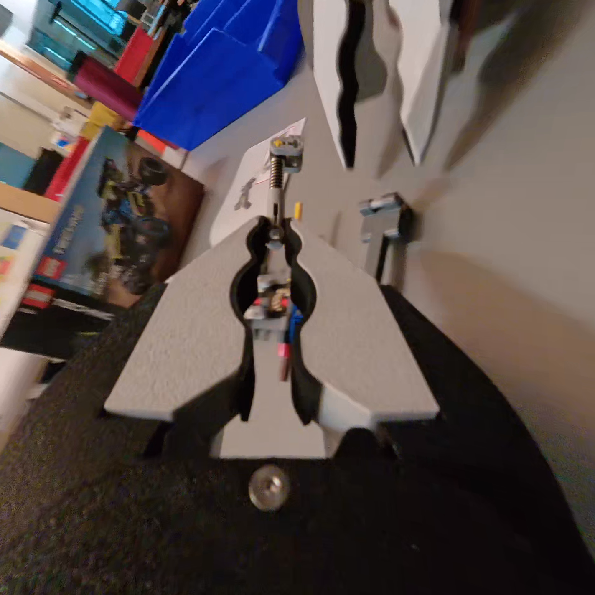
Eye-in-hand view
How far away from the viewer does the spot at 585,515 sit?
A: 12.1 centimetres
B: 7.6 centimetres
A

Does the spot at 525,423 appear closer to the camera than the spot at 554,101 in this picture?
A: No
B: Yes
B

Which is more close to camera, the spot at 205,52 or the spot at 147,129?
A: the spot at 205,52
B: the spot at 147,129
A

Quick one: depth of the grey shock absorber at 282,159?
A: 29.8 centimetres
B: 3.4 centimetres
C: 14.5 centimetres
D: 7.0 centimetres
C

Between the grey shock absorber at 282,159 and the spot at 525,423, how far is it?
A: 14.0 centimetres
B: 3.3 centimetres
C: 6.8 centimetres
A

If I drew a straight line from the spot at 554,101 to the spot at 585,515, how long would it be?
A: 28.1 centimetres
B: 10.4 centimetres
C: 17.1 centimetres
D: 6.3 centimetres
C

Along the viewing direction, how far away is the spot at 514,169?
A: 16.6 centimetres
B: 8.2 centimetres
A

